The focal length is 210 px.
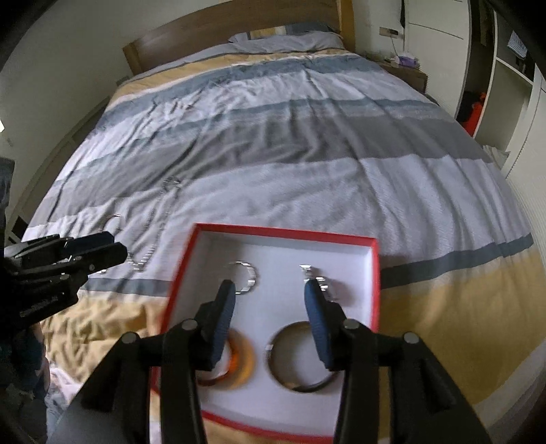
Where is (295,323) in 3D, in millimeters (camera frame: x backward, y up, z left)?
(-192, -93, -25)

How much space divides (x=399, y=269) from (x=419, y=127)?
1.115 feet

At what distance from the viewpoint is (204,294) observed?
0.752ft

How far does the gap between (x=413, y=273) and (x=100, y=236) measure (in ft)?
1.09

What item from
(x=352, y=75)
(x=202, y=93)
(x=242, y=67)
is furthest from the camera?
(x=242, y=67)

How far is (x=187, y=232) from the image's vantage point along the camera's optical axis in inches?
11.03

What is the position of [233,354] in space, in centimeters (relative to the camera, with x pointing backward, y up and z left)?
(-18.8, -12.8, 3.7)

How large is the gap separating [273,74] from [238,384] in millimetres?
880

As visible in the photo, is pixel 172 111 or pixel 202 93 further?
pixel 202 93

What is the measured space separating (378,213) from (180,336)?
0.821 feet

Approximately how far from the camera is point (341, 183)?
273mm

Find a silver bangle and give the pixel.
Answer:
(247, 276)

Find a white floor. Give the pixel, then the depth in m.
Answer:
(353, 302), 0.197 m

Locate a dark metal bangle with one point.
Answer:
(300, 358)

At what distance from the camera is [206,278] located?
0.24m

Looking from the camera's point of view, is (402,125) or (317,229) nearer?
(317,229)

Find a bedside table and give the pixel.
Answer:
[408, 71]

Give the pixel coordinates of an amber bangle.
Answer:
(235, 362)

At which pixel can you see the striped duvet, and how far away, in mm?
[273,136], 367 mm

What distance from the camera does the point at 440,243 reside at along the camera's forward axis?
0.644 ft

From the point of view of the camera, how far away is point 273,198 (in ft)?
0.93

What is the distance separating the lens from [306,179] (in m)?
0.29

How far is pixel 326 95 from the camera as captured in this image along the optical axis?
0.46 metres
